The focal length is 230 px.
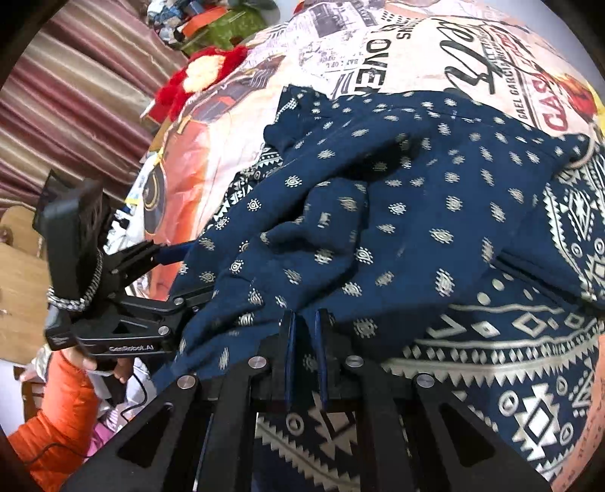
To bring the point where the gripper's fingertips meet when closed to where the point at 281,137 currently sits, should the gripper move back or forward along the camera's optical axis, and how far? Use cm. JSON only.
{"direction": "forward", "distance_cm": 12.3}

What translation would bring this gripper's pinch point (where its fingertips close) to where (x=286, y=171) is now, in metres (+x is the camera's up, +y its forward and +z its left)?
(0.090, 0.010, 0.012)

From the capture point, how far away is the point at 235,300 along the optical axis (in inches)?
4.84

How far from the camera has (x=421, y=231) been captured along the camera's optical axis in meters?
0.10

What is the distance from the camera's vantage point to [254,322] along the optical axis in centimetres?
12.1

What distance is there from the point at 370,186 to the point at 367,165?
1.3 centimetres

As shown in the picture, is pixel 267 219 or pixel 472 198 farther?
pixel 267 219

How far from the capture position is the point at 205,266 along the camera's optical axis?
147 mm

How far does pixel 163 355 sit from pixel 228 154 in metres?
0.28

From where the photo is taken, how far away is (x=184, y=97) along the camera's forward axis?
0.41 metres

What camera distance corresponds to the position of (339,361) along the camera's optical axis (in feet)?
0.26

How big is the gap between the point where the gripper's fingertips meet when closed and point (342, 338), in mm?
43

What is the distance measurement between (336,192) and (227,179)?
229 mm

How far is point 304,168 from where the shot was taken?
5.16 inches

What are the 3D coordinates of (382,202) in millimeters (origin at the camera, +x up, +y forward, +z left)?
(30, 123, -44)

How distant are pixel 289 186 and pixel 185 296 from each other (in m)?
0.10

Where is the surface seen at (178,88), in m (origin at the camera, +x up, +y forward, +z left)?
(0.434, 0.419, 0.327)

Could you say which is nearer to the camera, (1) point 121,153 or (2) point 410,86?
(2) point 410,86

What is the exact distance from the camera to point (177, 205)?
0.30 m

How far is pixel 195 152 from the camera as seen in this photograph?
29.3 cm

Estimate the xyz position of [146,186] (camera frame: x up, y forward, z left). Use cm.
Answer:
(12.1, 32.3, 27.4)

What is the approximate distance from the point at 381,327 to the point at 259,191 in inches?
4.17

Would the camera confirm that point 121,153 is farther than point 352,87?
Yes

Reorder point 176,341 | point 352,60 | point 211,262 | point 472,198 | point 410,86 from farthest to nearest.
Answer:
point 352,60 → point 410,86 → point 211,262 → point 176,341 → point 472,198

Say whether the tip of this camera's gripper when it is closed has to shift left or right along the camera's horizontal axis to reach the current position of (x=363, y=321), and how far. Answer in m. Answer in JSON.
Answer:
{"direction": "right", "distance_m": 0.026}

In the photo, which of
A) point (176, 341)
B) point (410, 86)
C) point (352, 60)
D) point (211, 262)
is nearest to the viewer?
point (176, 341)

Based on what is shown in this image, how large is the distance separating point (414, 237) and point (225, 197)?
0.25 meters
